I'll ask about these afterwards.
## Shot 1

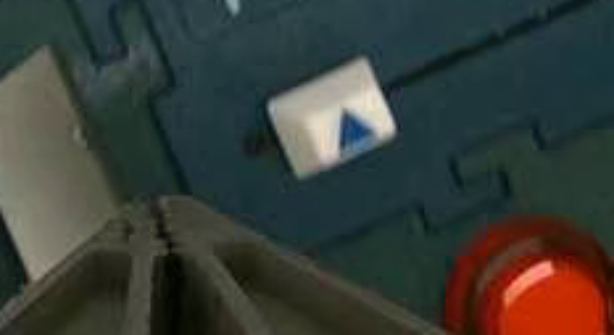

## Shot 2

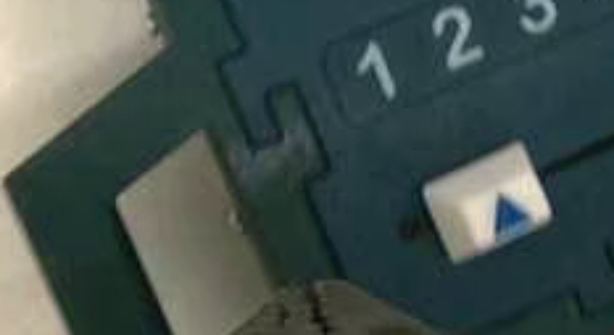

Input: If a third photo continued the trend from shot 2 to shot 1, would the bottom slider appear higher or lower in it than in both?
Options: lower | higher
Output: higher
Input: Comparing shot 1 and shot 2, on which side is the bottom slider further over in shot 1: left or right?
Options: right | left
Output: left
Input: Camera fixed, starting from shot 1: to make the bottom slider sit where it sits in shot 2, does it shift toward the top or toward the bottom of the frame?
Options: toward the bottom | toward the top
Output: toward the bottom
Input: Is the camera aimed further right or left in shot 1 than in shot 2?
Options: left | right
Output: right
